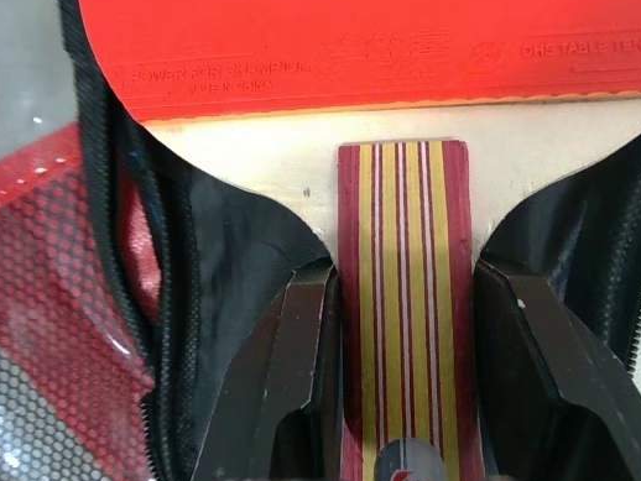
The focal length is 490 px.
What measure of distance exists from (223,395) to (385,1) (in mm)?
76

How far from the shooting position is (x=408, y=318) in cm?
8.5

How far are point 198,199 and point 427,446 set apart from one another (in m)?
0.08

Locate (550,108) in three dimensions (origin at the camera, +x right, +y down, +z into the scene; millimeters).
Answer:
(44, -26, 90)

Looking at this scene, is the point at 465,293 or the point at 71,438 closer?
the point at 465,293

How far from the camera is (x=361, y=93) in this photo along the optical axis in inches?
3.72

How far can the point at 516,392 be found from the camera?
2.70 inches

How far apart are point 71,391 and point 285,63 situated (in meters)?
0.12

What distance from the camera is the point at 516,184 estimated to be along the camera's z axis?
0.09 metres

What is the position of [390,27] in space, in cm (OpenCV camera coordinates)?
(1.4, -4.2, 9.2)

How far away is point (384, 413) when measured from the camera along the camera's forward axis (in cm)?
8.3

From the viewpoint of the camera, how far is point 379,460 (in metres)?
0.08

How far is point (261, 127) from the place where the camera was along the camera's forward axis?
0.321 feet

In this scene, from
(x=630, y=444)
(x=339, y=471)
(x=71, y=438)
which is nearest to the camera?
(x=630, y=444)

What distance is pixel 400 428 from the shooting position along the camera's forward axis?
0.08 metres

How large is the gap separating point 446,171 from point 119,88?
0.07 meters

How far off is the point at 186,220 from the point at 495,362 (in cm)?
8.6

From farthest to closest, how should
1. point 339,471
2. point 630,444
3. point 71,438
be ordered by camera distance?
point 71,438 → point 339,471 → point 630,444

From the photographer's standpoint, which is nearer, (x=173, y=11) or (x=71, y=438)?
(x=173, y=11)

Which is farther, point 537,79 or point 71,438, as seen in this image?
point 71,438

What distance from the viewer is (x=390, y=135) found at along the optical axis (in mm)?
94

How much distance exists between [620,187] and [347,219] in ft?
0.22

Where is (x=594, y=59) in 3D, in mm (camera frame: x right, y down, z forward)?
(52, -34, 88)
